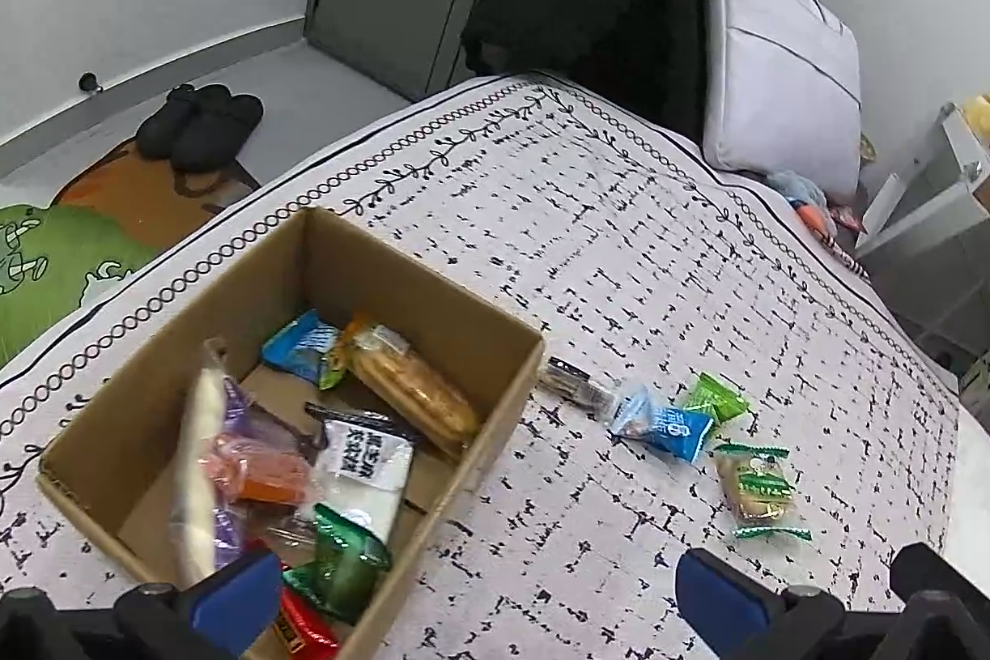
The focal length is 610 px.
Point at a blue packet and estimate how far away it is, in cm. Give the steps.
Pixel: (299, 350)
Endpoints: (293, 374), (331, 325)
Apparent size = sqrt((331 - 293)^2 + (374 - 325)^2) = 62 px
Actual size: about 3.8 cm
Depth = focal length * actual size / apparent size = 610 * 3.8 / 62 = 37.4 cm
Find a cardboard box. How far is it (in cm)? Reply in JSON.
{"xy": [106, 470], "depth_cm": 25.7}
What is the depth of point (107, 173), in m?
0.996
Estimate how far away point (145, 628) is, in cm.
7.7
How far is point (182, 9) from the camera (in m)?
1.043
